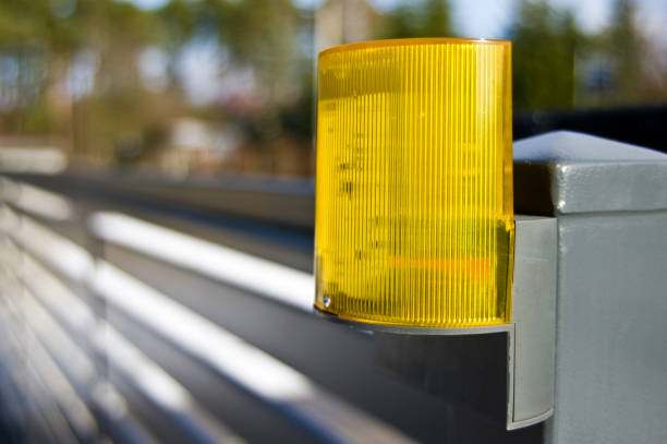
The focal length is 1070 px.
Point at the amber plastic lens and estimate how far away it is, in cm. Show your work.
Pixel: (415, 182)
Endpoints: (415, 40), (415, 324)
Size in pixels = 324 − 40 = 284 px
Real size ≈ 12.5 cm
Distance = focal length × real size ÷ size in pixels = 1070 × 12.5 ÷ 284 = 47.1 cm
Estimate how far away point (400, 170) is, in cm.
46.7
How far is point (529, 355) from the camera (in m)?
0.477
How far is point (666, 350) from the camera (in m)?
0.508
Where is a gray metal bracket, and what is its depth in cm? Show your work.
Pixel: (522, 325)
Endpoints: (507, 428), (535, 216)
Size in pixels = √((535 − 507)² + (428 − 216)²) = 214 px
Real size ≈ 9.5 cm
Distance = focal length × real size ÷ size in pixels = 1070 × 9.5 ÷ 214 = 47.5 cm
